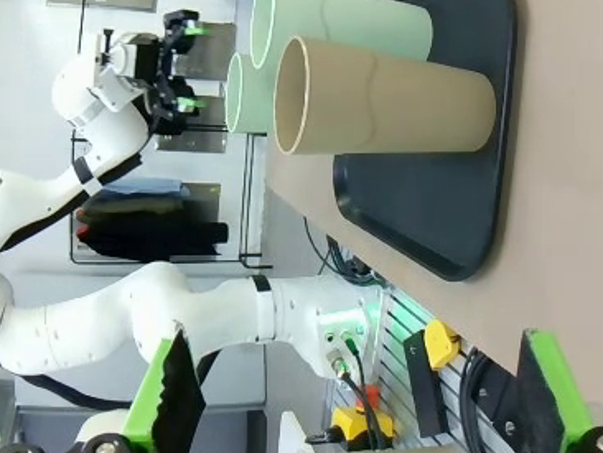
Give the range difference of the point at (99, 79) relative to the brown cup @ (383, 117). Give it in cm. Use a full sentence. The distance from the camera to the point at (99, 79) exceeds that to the brown cup @ (383, 117) by 40.8cm.
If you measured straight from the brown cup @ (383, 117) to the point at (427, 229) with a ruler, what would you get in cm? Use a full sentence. Measured in 3D, the distance from the brown cup @ (383, 117) to the point at (427, 229) is 17.1cm.
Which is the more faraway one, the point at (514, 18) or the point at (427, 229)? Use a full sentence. Between the point at (514, 18) and the point at (427, 229), the greater distance from the camera belongs to the point at (427, 229).
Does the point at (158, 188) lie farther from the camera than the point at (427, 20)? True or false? true
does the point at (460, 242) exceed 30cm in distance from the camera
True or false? true
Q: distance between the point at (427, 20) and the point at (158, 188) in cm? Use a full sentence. The Euclidean distance from the point at (427, 20) to the point at (158, 188) measures 386.6cm.
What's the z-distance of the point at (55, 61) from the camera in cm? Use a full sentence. The distance from the camera to the point at (55, 61) is 389.7cm.
